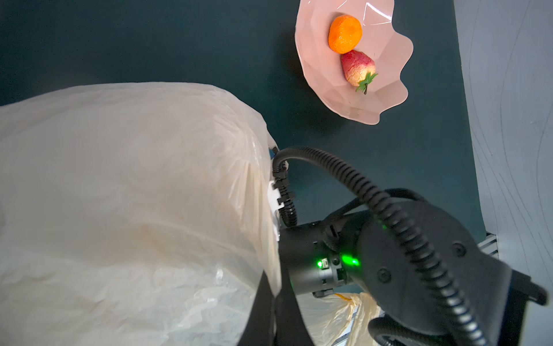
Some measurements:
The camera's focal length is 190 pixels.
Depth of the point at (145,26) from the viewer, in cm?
27.3 centimeters.

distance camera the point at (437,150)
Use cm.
47.3 centimeters.

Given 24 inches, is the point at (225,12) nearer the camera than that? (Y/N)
Y.

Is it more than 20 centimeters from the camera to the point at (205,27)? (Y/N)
Y.

